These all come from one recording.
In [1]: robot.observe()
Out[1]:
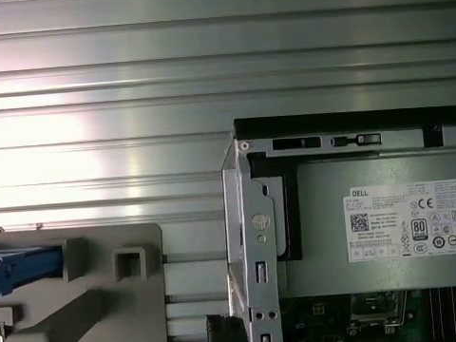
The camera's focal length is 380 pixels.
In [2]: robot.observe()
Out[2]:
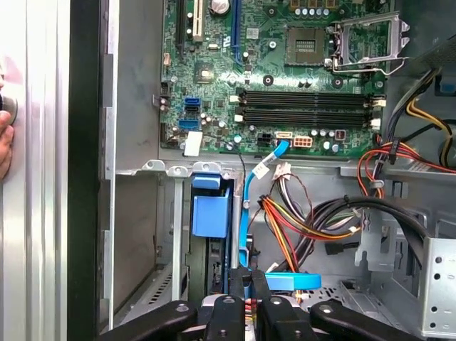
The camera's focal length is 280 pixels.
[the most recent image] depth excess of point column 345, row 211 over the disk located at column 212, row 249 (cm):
12
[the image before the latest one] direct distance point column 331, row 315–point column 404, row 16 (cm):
31
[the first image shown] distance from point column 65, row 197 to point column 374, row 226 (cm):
29
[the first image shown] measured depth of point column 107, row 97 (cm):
38
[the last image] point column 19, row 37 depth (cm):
34
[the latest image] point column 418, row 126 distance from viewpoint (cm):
31
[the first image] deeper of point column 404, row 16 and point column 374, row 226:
point column 404, row 16
